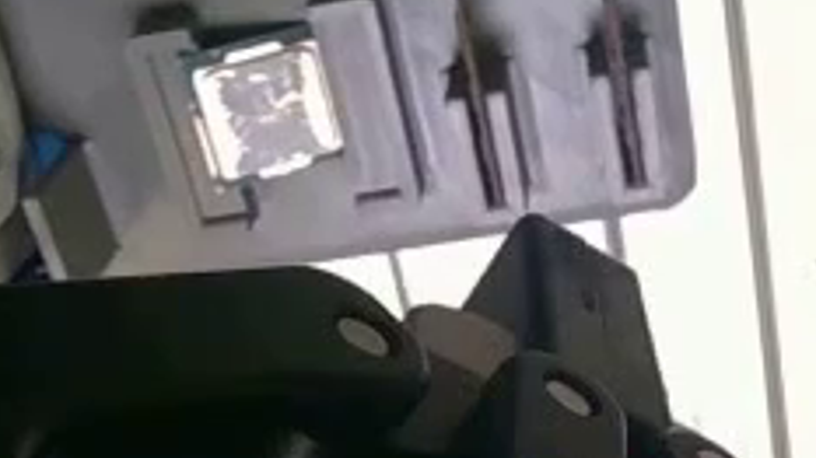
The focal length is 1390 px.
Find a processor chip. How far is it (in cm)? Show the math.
Position in the image: (271, 124)
Edges: (196, 125), (329, 92)
Span in pixels = sqrt((329 - 196)^2 + (125 - 92)^2) = 137 px
Actual span ≈ 3.5 cm
Distance = focal length * actual span / span in pixels = 1390 * 3.5 / 137 = 35.5 cm
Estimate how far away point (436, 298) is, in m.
0.399
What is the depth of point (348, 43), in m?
0.349
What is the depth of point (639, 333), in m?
0.145
